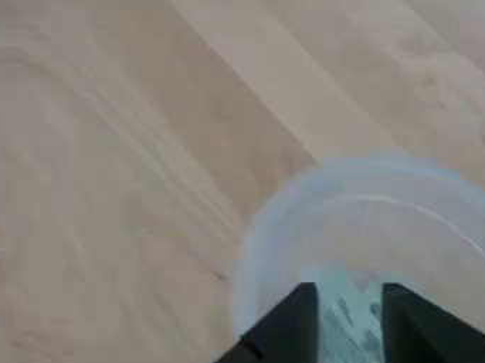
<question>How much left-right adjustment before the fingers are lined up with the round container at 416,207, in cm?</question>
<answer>right 4.4 cm</answer>
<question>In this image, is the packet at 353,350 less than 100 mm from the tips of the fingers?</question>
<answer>yes</answer>
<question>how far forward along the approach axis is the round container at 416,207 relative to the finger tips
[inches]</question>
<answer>~4.4 in</answer>
